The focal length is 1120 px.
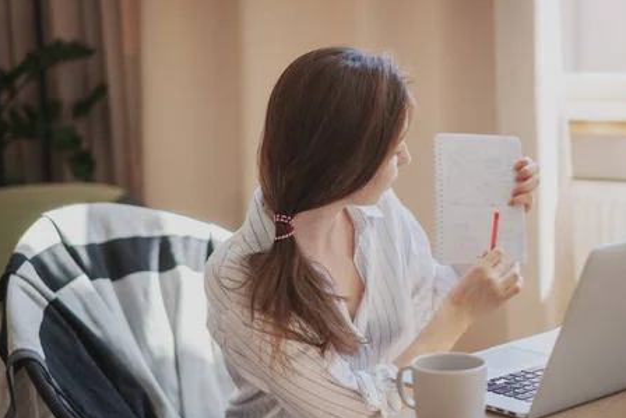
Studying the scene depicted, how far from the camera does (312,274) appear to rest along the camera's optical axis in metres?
1.58

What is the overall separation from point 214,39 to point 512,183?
150 cm

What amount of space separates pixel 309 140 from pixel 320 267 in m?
0.20

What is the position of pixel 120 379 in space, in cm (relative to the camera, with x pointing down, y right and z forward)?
(25, -28, 165)

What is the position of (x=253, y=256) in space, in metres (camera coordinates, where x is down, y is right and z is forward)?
(0.07, -0.08, 1.58)

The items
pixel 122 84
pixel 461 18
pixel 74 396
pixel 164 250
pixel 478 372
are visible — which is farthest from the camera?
pixel 122 84

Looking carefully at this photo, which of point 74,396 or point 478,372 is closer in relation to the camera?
point 478,372

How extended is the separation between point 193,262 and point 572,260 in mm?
1001

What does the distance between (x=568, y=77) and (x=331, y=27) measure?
23.8 inches

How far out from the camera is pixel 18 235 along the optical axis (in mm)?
2604

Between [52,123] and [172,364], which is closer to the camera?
[172,364]

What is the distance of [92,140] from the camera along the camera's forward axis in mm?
3314

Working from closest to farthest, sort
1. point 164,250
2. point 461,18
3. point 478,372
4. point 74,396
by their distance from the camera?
point 478,372
point 74,396
point 164,250
point 461,18

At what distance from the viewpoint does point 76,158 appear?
317 cm

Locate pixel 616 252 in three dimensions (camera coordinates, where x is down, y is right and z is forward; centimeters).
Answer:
(4, 30, 110)

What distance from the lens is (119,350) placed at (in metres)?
1.68

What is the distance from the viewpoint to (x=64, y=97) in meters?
3.29

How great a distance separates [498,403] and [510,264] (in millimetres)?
501

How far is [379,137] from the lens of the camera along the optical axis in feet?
5.13

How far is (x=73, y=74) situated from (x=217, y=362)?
5.51ft

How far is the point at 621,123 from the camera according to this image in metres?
2.48

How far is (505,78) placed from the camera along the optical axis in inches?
96.1

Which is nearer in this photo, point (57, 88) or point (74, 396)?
point (74, 396)
